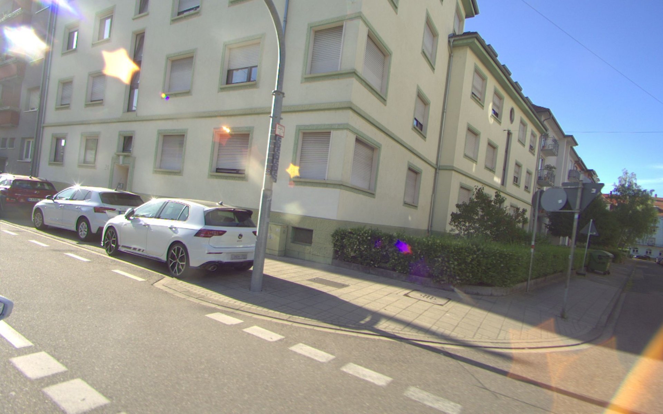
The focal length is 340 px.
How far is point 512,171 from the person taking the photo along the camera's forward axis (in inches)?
980

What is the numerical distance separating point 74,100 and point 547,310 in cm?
2370

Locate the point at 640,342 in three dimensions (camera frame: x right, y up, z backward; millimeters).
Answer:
(5860, -2320, -6489)

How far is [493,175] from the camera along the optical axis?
22.0 m

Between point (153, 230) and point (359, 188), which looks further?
point (359, 188)

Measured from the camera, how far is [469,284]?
805cm

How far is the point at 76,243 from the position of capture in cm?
947

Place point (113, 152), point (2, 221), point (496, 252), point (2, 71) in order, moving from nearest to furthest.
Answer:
point (496, 252), point (2, 221), point (113, 152), point (2, 71)

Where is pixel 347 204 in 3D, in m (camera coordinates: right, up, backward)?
(0.43, 0.35, -10.25)

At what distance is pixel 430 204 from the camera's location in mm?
17739

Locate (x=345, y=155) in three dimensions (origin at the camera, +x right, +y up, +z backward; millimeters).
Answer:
(345, 1678, -9796)

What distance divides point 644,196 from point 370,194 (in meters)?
77.7

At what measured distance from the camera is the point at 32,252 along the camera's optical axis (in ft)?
24.9

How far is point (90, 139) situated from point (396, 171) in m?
16.0

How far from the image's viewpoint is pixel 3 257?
22.3 feet

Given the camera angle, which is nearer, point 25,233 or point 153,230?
point 153,230

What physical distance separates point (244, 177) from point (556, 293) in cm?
1074

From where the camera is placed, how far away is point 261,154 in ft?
37.4

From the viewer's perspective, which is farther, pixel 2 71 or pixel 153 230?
pixel 2 71

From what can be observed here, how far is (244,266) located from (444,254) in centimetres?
461

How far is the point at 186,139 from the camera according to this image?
1350 centimetres

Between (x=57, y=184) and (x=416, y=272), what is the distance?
20957 millimetres

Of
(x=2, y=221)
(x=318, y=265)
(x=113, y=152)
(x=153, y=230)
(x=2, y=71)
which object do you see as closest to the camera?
(x=153, y=230)
